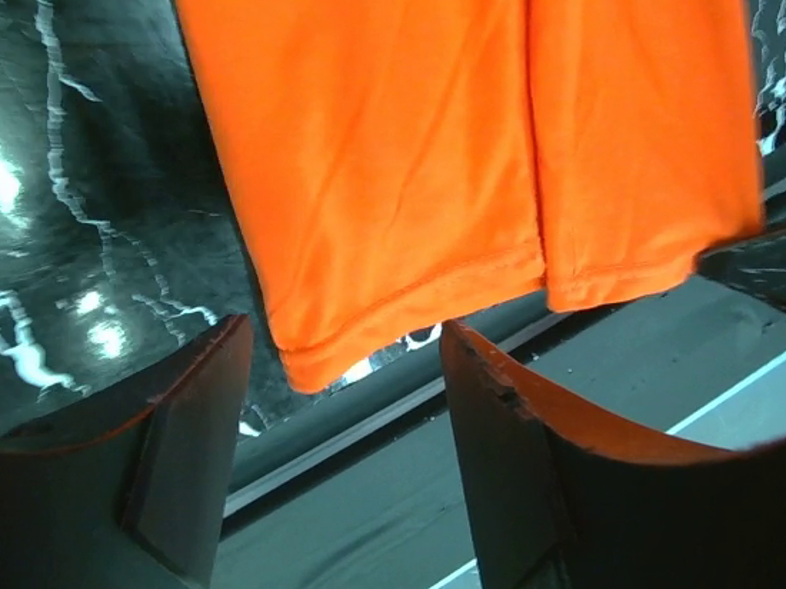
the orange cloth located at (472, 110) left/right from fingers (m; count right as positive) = 0.05
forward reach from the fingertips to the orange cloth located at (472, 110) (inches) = 4
